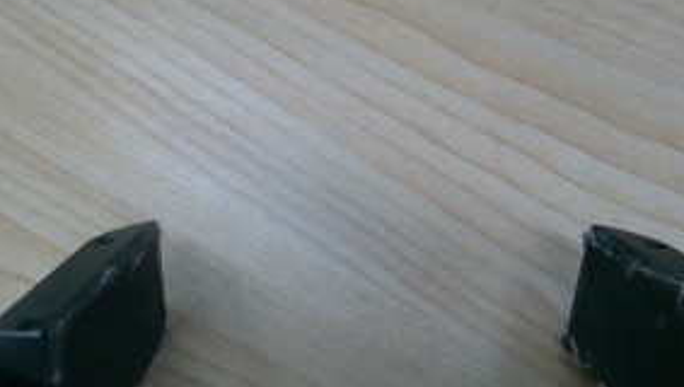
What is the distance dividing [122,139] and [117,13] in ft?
0.144

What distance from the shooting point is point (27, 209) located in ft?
0.366

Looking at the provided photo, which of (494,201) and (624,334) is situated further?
(494,201)

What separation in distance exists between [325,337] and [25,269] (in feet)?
0.208

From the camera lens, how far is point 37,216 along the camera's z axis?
111mm

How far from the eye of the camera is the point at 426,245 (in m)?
0.112

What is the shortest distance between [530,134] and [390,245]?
0.046 meters

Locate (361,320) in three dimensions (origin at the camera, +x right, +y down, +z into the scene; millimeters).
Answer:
(4, 25, 102)

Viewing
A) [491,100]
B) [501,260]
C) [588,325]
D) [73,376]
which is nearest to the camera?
[73,376]

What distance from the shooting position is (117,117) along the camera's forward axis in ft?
0.412

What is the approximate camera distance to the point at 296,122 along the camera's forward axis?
0.417ft

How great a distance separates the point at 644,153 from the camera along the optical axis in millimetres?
127

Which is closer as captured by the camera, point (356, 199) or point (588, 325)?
point (588, 325)

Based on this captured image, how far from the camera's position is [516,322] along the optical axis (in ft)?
0.340

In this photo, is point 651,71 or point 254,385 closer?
point 254,385

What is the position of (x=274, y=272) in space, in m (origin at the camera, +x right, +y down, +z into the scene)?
(-0.014, 0.016, 0.107)

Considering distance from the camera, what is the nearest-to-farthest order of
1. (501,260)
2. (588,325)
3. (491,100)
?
1. (588,325)
2. (501,260)
3. (491,100)

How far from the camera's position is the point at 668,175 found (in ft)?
0.407

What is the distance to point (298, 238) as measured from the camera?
11.1cm

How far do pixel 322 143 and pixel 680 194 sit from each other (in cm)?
8.1

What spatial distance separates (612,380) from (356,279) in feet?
0.158

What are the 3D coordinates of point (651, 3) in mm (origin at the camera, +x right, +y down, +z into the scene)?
(86, -53, 155)
